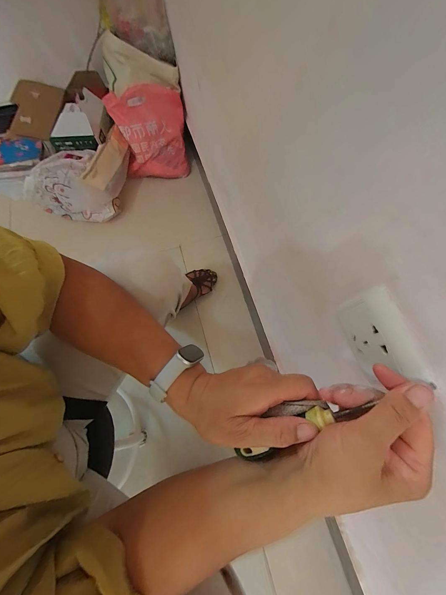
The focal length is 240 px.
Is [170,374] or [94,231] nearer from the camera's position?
[170,374]

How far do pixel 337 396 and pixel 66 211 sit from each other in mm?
943

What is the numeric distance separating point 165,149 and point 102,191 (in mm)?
289

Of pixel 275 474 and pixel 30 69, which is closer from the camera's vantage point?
pixel 275 474

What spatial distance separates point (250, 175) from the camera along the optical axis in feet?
2.23

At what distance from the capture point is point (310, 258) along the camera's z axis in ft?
1.02

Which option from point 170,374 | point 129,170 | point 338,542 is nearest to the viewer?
point 170,374

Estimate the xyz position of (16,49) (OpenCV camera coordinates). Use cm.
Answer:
(-59.9, -72.5, 69.6)

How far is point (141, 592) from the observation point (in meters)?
0.21

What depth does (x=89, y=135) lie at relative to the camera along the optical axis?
781mm

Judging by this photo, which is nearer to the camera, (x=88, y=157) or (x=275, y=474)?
(x=275, y=474)

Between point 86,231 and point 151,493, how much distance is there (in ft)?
2.73

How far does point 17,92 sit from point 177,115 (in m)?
0.50

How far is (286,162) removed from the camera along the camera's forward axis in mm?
630

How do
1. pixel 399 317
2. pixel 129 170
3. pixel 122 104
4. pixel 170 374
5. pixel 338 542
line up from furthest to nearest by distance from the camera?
1. pixel 129 170
2. pixel 122 104
3. pixel 338 542
4. pixel 170 374
5. pixel 399 317

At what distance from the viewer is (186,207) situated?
35.71 inches

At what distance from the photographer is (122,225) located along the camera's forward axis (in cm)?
86.5

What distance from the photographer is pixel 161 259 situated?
2.731 feet

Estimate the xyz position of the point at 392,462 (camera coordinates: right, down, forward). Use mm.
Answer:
(115, 110, 167)

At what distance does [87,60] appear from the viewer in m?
0.86

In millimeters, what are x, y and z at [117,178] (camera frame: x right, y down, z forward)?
(-361, -413, 834)

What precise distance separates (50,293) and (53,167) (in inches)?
28.30

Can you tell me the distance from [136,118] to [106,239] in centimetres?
42.2
